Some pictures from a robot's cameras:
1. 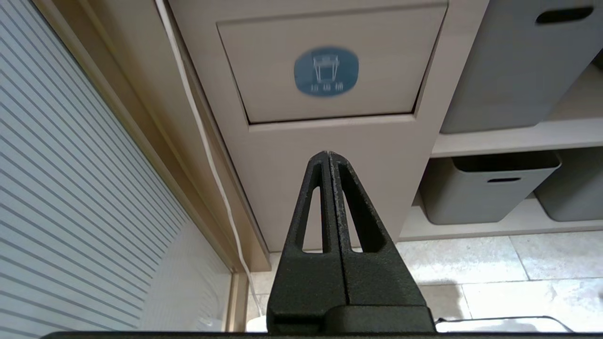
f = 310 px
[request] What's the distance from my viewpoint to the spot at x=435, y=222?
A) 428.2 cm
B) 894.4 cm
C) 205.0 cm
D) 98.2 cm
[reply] D) 98.2 cm
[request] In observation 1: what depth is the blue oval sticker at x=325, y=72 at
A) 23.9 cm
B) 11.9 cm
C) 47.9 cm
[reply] C) 47.9 cm
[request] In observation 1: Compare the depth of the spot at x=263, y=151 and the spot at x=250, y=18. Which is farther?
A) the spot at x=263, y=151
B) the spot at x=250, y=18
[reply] A) the spot at x=263, y=151
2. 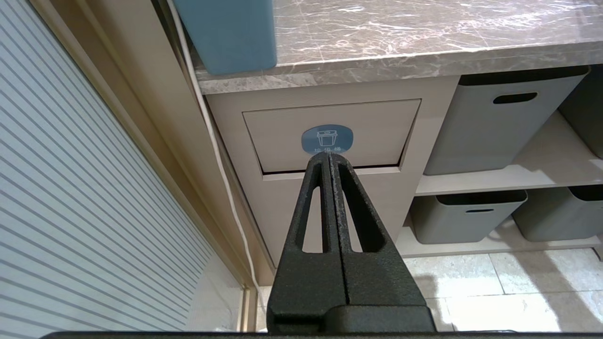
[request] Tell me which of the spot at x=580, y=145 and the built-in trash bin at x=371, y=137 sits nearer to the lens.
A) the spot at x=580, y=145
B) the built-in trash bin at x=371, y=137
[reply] B) the built-in trash bin at x=371, y=137
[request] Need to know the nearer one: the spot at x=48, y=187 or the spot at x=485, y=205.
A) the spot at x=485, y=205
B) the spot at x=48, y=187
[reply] B) the spot at x=48, y=187
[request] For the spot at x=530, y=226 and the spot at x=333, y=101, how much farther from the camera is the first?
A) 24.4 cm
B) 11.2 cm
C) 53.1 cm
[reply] C) 53.1 cm
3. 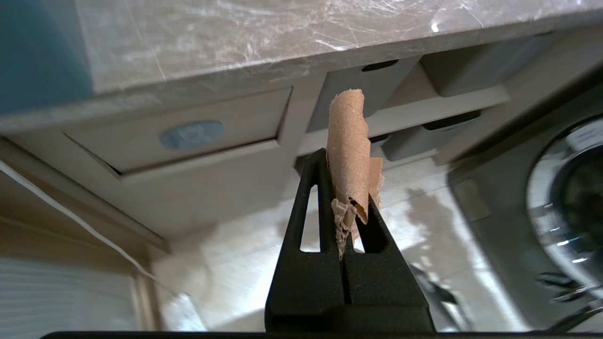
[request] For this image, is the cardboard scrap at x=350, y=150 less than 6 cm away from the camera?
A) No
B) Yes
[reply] A) No
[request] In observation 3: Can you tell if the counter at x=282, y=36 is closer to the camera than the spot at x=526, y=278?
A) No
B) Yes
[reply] B) Yes
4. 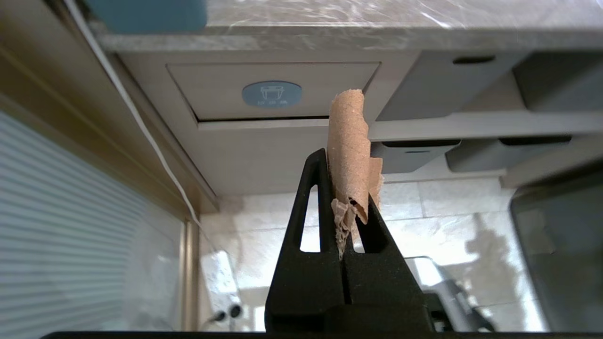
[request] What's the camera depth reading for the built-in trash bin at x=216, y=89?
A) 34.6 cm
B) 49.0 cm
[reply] B) 49.0 cm
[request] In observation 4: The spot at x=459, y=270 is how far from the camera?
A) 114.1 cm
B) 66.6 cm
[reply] A) 114.1 cm
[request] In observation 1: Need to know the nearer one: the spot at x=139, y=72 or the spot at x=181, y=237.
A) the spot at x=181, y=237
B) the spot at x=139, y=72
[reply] B) the spot at x=139, y=72
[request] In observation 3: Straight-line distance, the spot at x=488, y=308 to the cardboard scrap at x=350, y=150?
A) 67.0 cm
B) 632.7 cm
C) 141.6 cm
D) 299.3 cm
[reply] C) 141.6 cm
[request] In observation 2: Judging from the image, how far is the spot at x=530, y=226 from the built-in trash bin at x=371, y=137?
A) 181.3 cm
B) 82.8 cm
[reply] B) 82.8 cm
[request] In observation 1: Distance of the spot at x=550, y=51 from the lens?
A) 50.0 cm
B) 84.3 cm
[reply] A) 50.0 cm
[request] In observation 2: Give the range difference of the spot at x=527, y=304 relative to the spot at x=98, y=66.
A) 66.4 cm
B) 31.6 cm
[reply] A) 66.4 cm
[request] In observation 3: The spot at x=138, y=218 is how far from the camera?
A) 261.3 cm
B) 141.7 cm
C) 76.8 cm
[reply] C) 76.8 cm
